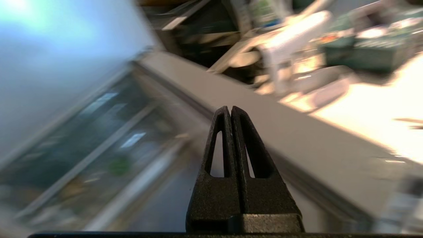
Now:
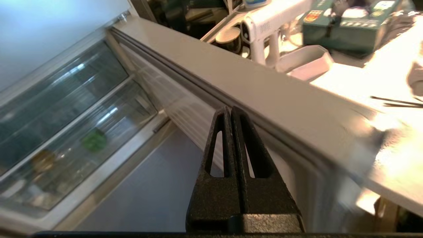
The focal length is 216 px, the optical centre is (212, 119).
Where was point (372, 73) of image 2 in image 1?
[395, 94]
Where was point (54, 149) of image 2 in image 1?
[84, 174]
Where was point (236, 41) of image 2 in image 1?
[252, 65]
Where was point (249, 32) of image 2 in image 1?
[263, 57]
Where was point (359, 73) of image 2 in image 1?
[382, 94]
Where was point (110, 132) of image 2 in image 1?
[133, 156]
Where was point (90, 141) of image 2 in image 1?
[114, 165]
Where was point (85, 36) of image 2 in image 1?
[112, 71]
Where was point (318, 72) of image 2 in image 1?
[336, 93]
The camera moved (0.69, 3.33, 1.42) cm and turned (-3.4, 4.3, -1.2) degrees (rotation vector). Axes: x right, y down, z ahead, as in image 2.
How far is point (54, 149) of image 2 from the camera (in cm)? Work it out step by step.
In image 1: (84, 174)
Lens distortion: small
Without the rotation = (84, 174) rotated by (3.4, -4.3, 1.2) degrees = (62, 160)
Shift in y = 160 - 149 = 11 px
Pixels from centre = 160 - 119 = 41 px
Depth = (focal length * move down - pixels from centre * move ahead) / shift = (216 * 3.33 - 41 * 1.42) / 11 = (719.28 - 58.22) / 11 = 661.06 / 11 = 60.1 cm
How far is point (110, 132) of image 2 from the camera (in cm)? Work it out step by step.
In image 1: (133, 156)
Lens distortion: small
Without the rotation = (133, 156) rotated by (3.4, -4.3, 1.2) degrees = (114, 142)
Shift in y = 142 - 132 = 10 px
Pixels from centre = 142 - 119 = 23 px
Depth = (focal length * move down - pixels from centre * move ahead) / shift = (216 * 3.33 - 23 * 1.42) / 10 = (719.28 - 32.66) / 10 = 686.62 / 10 = 68.7 cm
